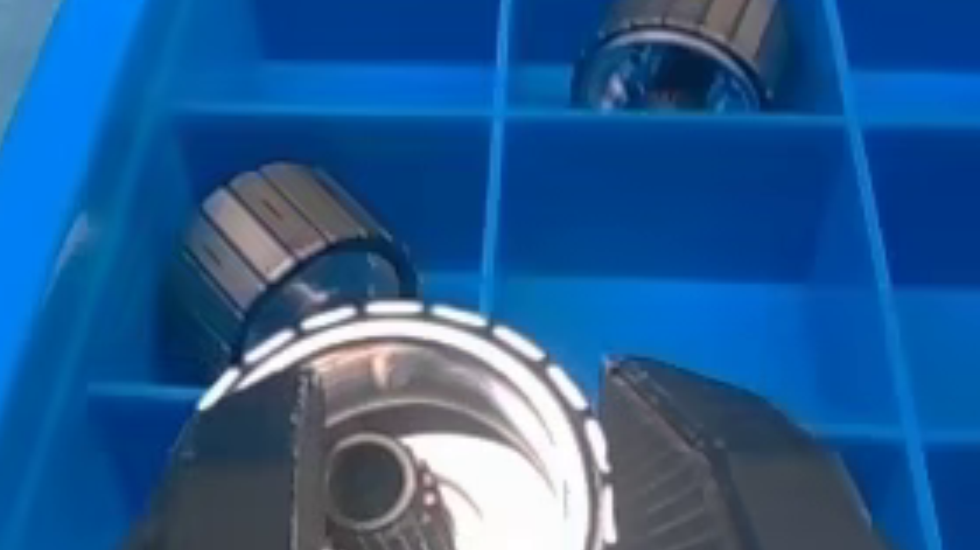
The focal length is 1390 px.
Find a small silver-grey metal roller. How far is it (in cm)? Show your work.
Location: (698, 22)
Edges: (600, 33), (789, 33)
Apparent span = 789 - 600 = 189 px
True span ≈ 3.0 cm
Distance from the camera = focal length · true span / apparent span = 1390 · 3.0 / 189 = 22.1 cm
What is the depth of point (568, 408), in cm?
10.4
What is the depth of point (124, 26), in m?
0.196
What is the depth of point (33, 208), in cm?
17.2
